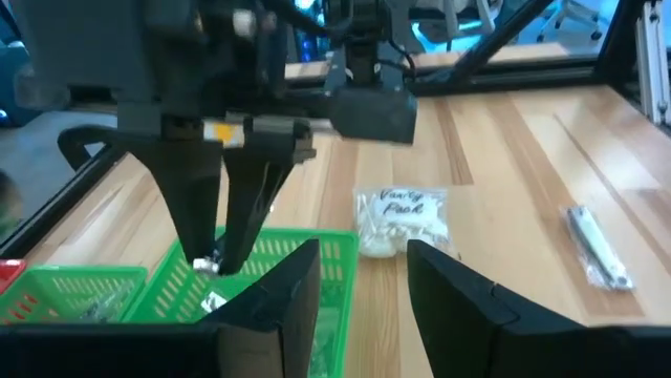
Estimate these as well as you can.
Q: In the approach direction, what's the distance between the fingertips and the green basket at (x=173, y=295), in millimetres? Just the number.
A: 125
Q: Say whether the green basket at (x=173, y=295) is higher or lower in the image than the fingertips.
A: lower
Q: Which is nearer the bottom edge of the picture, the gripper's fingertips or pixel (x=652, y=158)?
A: the gripper's fingertips
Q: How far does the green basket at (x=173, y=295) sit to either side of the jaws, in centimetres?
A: left: 14.0
